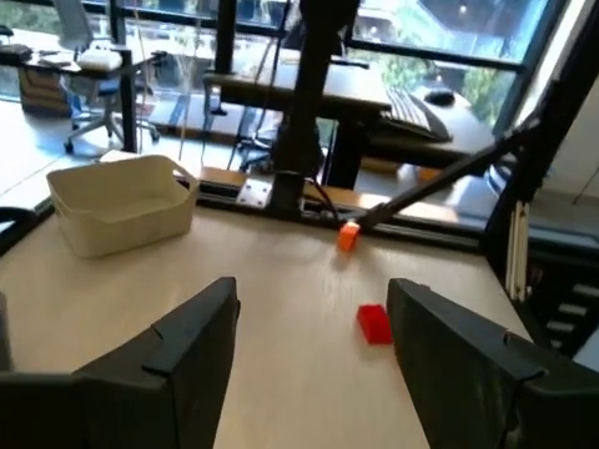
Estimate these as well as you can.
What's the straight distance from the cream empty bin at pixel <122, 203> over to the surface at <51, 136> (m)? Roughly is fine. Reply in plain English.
The cream empty bin at pixel <122, 203> and the surface at <51, 136> are 2.91 metres apart.
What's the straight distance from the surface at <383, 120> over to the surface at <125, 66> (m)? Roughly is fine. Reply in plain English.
The surface at <383, 120> and the surface at <125, 66> are 1.47 metres apart.
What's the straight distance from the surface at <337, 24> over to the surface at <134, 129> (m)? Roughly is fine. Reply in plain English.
The surface at <337, 24> and the surface at <134, 129> are 2.09 metres apart.
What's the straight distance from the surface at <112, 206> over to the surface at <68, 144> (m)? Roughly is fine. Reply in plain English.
The surface at <112, 206> and the surface at <68, 144> are 2.63 metres apart.
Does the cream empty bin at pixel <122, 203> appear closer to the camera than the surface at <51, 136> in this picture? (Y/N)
Y
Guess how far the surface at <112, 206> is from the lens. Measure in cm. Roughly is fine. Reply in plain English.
The estimated depth of the surface at <112, 206> from the camera is 63 centimetres.
